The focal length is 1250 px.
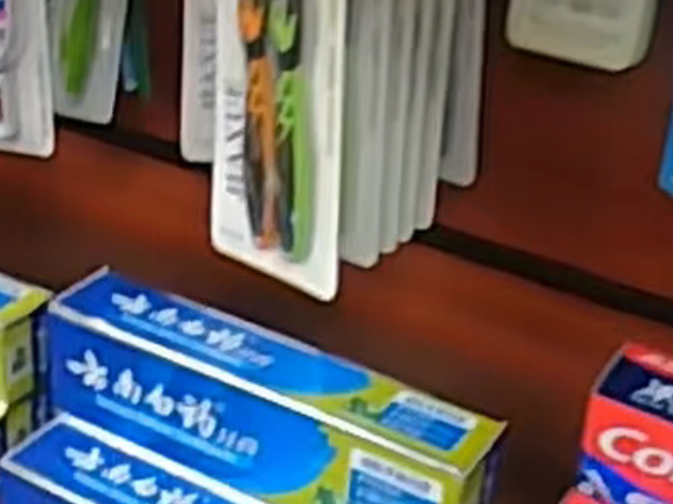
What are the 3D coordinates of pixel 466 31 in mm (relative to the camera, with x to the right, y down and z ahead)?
(59, -100, 573)

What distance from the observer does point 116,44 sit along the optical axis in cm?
65.8

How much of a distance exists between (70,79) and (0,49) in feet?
0.236

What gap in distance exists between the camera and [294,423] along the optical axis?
1.551 feet

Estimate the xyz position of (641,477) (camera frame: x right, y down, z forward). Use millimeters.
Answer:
(106, 79, 442)

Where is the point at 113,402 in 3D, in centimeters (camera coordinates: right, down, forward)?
(-9.3, 6.3, 52.1)

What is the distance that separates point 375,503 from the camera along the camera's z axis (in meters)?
0.465

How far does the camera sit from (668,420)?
17.01 inches

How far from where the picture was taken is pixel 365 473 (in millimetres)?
463

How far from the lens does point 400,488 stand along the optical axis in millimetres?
458

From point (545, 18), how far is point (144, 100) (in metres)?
0.256

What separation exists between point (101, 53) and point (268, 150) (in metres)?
0.205

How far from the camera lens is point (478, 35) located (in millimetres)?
583

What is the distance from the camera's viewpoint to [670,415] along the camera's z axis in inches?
17.04

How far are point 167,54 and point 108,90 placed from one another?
2.24 inches

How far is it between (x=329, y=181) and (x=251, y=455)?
11.1cm

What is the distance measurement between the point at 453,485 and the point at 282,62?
0.545 ft

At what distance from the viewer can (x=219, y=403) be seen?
490 mm
